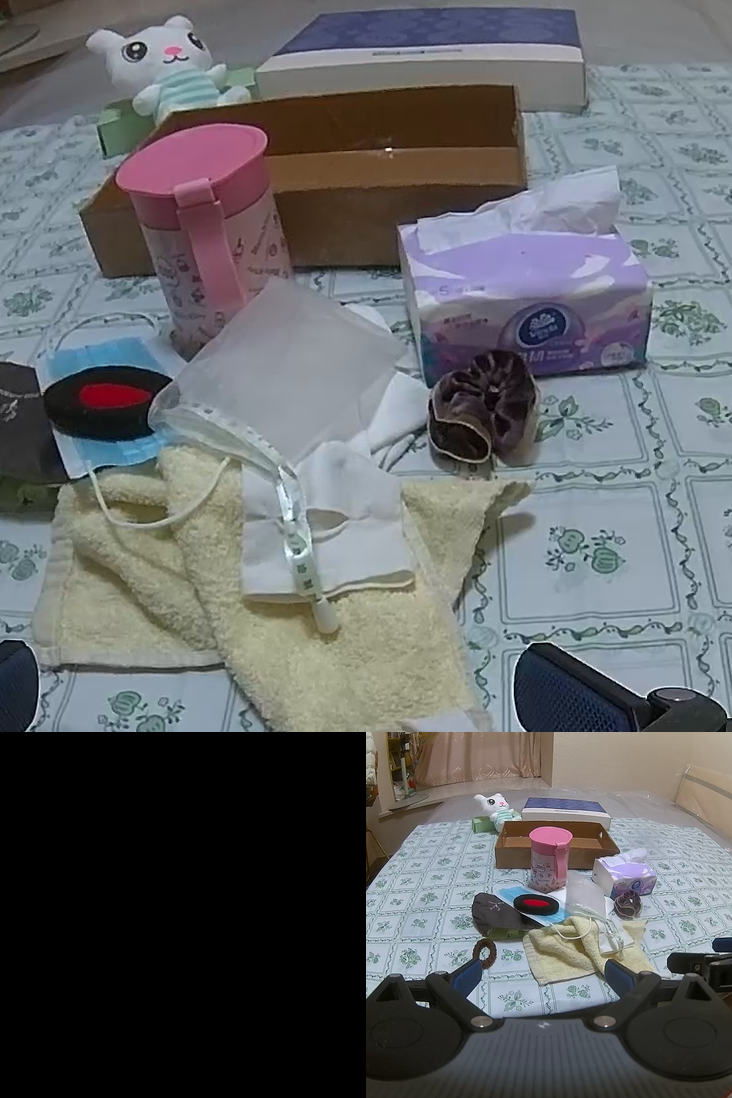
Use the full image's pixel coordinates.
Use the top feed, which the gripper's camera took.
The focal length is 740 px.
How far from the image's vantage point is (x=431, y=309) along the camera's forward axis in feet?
1.287

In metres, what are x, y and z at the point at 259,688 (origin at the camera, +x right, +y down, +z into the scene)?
(-0.042, 0.132, 0.281)

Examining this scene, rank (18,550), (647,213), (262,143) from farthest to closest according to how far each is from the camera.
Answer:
(647,213)
(262,143)
(18,550)

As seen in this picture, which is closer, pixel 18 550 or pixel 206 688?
pixel 206 688

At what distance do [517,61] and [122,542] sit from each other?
2.017 ft

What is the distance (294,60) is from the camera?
0.793 m

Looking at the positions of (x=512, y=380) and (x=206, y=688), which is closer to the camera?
(x=206, y=688)

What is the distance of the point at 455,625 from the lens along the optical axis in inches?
11.77

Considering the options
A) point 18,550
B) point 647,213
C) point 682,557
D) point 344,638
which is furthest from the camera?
point 647,213

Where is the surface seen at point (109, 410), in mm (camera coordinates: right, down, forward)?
(-137, 22, 378)

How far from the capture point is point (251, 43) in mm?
1081

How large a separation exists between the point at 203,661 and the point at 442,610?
0.111 metres

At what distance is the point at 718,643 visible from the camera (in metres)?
0.284

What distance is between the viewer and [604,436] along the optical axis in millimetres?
383

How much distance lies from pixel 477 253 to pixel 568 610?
19.8 cm

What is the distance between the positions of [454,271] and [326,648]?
0.212m

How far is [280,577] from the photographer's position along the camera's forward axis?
1.006 feet

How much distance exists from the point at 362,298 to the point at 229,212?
0.133m

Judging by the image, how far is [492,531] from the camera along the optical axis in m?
0.346

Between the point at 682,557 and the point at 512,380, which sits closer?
the point at 682,557

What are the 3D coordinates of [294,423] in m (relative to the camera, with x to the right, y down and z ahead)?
(-0.034, 0.027, 0.350)

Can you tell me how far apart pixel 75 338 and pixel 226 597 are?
292 millimetres

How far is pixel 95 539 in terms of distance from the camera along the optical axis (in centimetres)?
33.0
